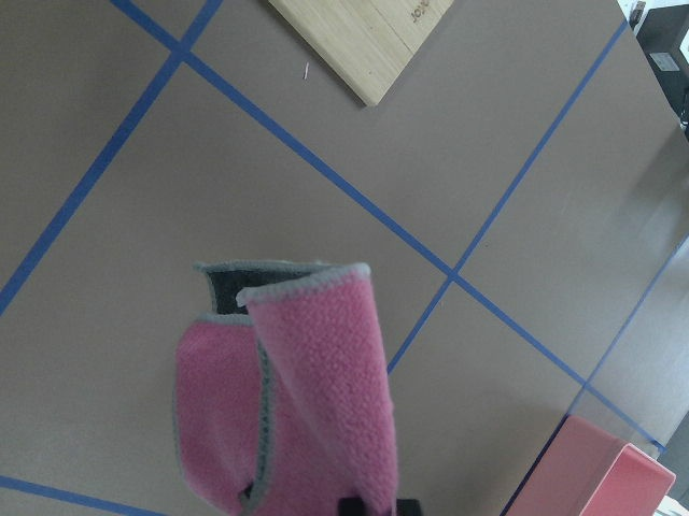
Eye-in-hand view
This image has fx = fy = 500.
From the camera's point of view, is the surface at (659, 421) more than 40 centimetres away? yes
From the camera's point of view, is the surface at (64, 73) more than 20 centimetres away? yes
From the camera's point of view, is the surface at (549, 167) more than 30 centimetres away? yes
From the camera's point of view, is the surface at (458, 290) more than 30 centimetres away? yes
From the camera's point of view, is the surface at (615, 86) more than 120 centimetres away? no
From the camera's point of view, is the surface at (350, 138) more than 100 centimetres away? no
